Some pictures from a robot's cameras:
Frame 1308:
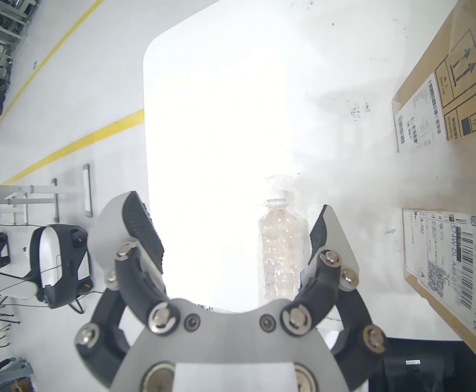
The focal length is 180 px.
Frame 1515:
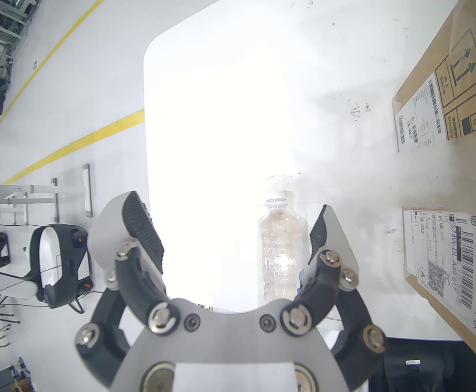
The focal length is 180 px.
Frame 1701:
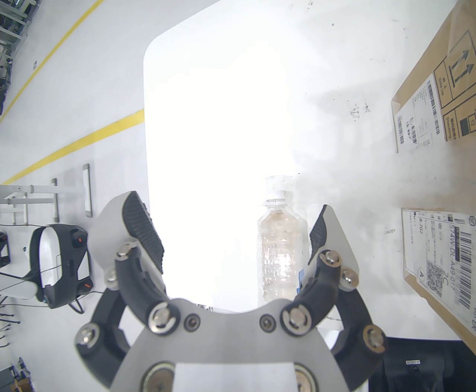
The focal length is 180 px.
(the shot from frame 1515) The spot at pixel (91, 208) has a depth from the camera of 152.6 cm.
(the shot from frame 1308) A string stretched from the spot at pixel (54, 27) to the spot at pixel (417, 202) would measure 385.7 cm.
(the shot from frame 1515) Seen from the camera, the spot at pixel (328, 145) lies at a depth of 25.0 cm.
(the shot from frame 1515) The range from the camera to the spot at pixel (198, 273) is 34.8 cm.
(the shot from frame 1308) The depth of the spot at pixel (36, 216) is 206.4 cm.
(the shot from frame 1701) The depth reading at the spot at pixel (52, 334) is 199.3 cm.
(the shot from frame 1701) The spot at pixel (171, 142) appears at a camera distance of 36.9 cm.
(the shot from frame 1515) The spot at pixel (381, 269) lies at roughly 22.6 cm from the camera.
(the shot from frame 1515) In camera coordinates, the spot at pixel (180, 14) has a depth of 110.2 cm.
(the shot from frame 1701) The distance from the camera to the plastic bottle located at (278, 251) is 28.4 cm.
